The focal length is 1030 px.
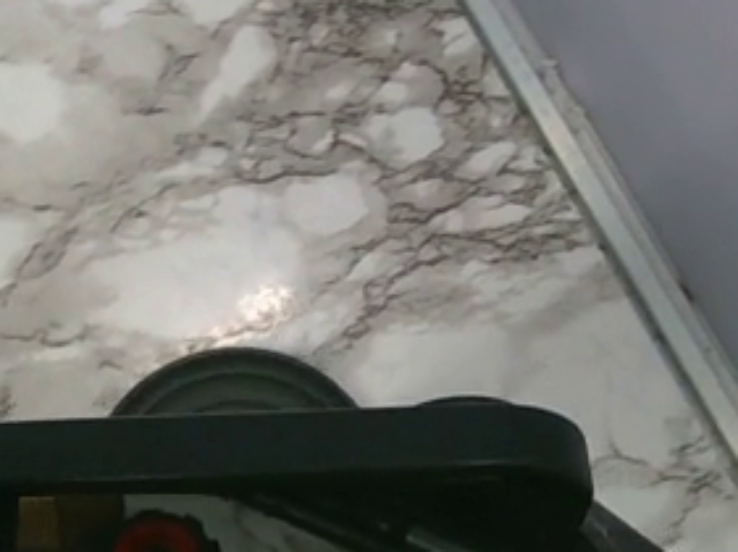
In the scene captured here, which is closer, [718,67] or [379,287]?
[718,67]

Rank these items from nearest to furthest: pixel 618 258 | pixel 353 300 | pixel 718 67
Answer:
1. pixel 718 67
2. pixel 353 300
3. pixel 618 258

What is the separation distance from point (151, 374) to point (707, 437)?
0.724ft

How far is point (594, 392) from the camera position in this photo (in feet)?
1.339

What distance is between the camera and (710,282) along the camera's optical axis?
1.439 feet

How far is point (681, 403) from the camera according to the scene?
0.414m

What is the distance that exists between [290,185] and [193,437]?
29.5cm

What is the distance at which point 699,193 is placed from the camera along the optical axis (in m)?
0.415

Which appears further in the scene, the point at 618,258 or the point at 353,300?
the point at 618,258

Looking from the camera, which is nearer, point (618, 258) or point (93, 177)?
point (93, 177)

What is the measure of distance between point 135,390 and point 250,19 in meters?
0.150

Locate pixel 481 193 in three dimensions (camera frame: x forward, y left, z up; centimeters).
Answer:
(41.3, -4.4, 3.2)

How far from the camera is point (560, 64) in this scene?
1.430 ft

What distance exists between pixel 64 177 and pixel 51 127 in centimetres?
2.0

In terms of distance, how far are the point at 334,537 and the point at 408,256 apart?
0.289m

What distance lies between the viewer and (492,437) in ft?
0.364

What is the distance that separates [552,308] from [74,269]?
18.5cm

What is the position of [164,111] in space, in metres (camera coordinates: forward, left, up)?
(0.398, 0.079, 0.062)

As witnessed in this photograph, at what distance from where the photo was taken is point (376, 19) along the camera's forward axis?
0.417 m

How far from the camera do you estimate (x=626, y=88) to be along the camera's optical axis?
1.396ft

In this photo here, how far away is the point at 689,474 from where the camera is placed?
409 mm

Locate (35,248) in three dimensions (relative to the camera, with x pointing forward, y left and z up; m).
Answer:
(0.382, 0.125, 0.010)

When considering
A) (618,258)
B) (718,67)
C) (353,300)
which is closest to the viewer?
(718,67)
